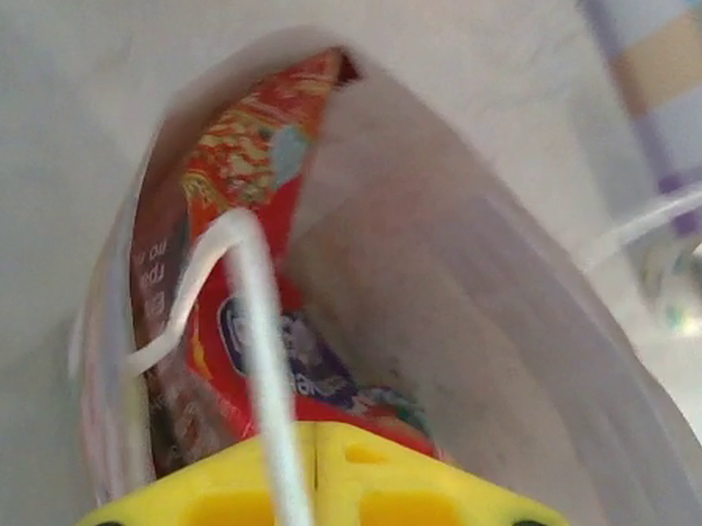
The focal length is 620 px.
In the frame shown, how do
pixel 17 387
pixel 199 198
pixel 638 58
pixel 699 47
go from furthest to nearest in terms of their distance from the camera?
pixel 638 58 > pixel 699 47 > pixel 17 387 > pixel 199 198

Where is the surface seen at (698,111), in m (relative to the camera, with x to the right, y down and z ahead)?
(0.418, -0.183, 0.753)

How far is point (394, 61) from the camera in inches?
22.57

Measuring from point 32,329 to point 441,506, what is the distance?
1.153 feet

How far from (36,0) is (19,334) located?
23.8 cm

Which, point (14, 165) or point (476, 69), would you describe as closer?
point (14, 165)

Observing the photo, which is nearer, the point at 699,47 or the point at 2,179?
the point at 2,179

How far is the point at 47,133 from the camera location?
39.2 cm

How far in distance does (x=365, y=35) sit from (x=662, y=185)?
1.533ft

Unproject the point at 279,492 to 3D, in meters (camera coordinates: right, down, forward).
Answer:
(-0.008, 0.025, 0.069)

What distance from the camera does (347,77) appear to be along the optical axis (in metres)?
0.19

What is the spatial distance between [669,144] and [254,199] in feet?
2.51

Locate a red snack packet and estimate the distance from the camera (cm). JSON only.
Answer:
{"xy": [239, 154], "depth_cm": 16.8}

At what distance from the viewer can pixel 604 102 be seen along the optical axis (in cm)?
72.8

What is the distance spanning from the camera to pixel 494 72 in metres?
0.64

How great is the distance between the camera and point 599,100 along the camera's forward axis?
28.49 inches

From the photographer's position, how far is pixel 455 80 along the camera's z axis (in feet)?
2.00

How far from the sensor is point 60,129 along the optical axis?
39.7 cm
